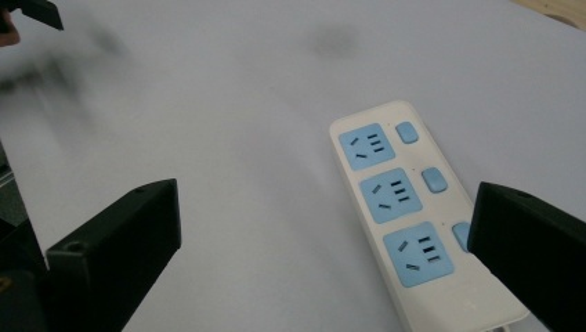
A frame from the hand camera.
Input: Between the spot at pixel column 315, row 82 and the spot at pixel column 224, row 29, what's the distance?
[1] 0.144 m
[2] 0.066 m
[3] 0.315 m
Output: [1]
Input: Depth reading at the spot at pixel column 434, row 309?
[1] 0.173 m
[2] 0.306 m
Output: [1]
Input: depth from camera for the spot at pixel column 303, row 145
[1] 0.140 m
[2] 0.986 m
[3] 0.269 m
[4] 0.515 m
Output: [3]
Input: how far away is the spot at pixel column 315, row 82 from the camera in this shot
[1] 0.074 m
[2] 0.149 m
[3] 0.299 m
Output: [3]
